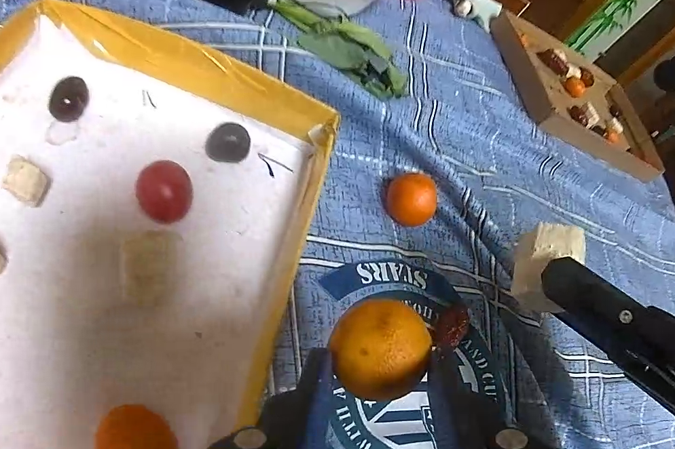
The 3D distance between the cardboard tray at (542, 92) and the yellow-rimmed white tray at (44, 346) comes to 49.9 cm.
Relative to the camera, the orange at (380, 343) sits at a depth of 11.7 cm.
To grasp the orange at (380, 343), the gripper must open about 3.1 cm.
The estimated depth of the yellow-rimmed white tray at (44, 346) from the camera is 14.2 cm.
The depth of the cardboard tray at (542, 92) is 42.8 cm.
